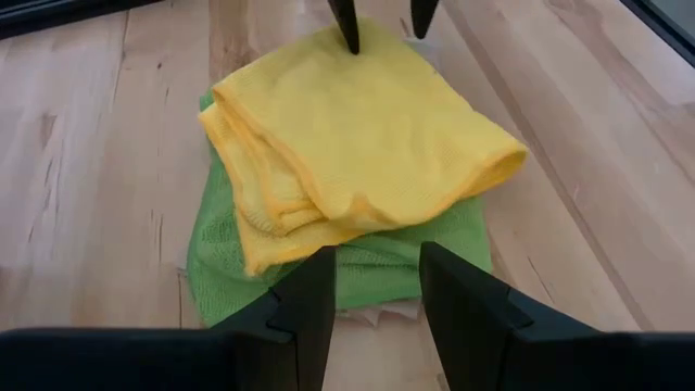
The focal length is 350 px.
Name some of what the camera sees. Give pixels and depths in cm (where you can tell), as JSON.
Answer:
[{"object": "loose rumpled hems", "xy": [255, 186], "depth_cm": 18.1}, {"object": "green towel", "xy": [379, 266]}]

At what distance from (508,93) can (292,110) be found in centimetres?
16.9

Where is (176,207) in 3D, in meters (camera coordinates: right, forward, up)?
(-0.122, 0.246, -0.006)

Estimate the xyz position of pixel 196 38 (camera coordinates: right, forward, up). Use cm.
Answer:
(-15.2, 34.4, 15.9)

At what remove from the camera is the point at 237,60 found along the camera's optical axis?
320 millimetres

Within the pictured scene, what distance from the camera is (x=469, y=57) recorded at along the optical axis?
0.29 metres

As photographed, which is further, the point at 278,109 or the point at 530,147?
the point at 530,147

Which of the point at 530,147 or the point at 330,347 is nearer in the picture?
the point at 330,347

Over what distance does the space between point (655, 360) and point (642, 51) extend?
1.089 ft

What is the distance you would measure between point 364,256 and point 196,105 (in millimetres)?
210

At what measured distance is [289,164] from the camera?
0.582 ft

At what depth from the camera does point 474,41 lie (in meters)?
0.30

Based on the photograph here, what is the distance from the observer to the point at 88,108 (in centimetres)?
31.2

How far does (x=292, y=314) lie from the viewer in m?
0.06

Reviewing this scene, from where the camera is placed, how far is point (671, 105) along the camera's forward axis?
241 millimetres

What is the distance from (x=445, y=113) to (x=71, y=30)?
423 millimetres

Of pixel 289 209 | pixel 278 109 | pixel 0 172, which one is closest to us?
pixel 289 209

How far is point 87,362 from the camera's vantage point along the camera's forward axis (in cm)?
3.5
